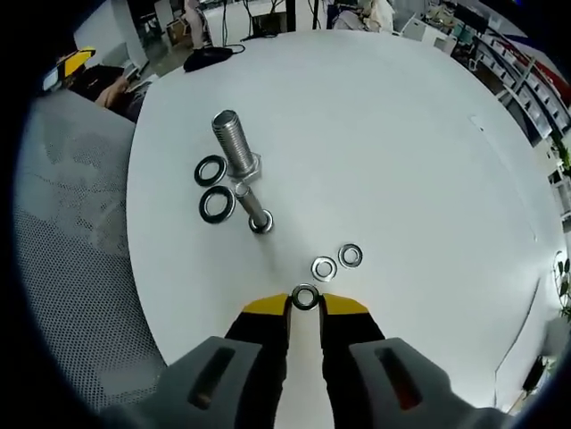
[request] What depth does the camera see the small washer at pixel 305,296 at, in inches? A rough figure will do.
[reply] about 5 in
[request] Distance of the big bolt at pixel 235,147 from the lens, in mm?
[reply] about 123 mm
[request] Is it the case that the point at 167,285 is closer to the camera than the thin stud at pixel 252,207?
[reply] no
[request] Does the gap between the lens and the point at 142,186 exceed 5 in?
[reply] yes
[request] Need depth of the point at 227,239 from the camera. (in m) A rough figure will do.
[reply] about 0.14 m
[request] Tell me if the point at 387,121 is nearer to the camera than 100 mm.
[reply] no
